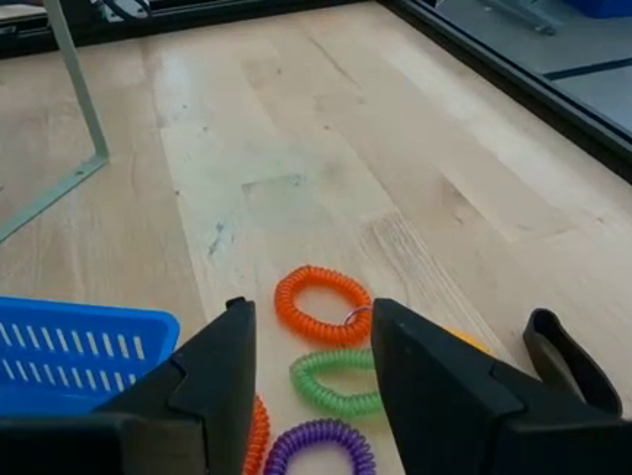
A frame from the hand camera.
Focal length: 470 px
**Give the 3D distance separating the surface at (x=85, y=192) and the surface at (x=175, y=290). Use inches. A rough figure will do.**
Roughly 5 in.

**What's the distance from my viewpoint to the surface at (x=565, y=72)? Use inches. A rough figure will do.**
Roughly 92 in.

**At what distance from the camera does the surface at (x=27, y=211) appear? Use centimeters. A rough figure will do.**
Roughly 31 cm.

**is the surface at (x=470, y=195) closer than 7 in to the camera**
No.

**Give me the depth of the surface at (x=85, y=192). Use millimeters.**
Roughly 325 mm.

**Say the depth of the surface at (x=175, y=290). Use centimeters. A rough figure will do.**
Roughly 27 cm.

